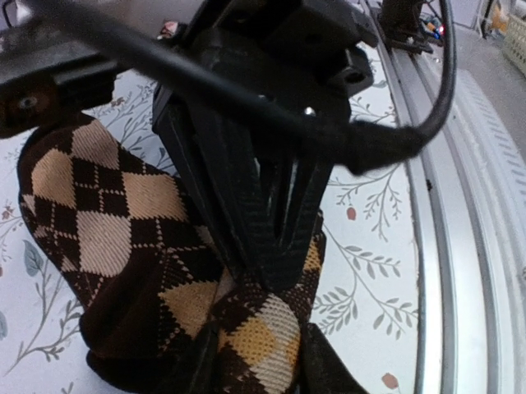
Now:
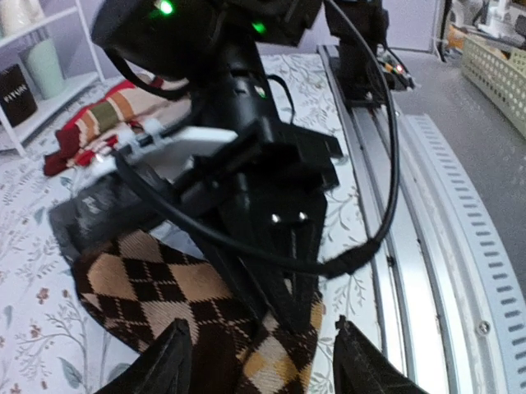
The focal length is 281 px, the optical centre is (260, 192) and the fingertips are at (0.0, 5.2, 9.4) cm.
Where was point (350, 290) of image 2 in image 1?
[385, 199]
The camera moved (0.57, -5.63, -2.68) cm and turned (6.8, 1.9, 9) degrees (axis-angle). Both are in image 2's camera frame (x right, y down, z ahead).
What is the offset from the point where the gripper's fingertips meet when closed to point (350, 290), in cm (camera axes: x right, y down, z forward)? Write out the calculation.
In image 1: (385, 199)
Lens distortion: too large to triangulate
Depth by eye ≈ 17.9 cm
Right of the camera ≈ 6.2 cm
Down from the camera ≈ 6.7 cm
From the fingertips = (right, down, depth) − fingertips = (6.2, 6.7, 17.9) − (0.0, 5.2, 9.4) = (6.2, 1.5, 8.5) cm
Would closing now pinch that exact spot? no
